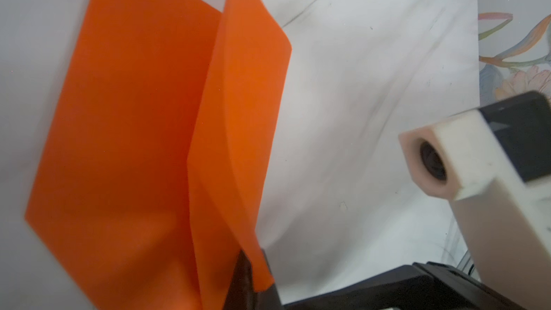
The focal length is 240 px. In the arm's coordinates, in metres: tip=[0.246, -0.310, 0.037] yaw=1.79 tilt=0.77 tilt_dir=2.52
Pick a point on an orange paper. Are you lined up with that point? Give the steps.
Orange paper: at (122, 107)
Spot straight below the gripper: (215, 239)
Gap right in the image ≈ -0.041 m
Gap up in the image ≈ 0.059 m
Image right, in the arm's axes = (cos(yaw), sin(yaw)) = (cos(1.79), sin(1.79)) = (-0.217, 0.976)
Image up, in the arm's axes = (-sin(yaw), cos(yaw)) = (-0.976, -0.217)
Move = gap right × image right + gap up × image up = -0.041 × (-0.217, 0.976) + 0.059 × (-0.976, -0.217) = (-0.049, -0.053) m
Target = tip + move = (0.246, -0.310) + (-0.049, -0.053) = (0.197, -0.363) m
Length of the move = √((-0.049)² + (-0.053)²) = 0.072 m
Lined up (within 0.02 m)? 0.072 ≥ 0.02, so no
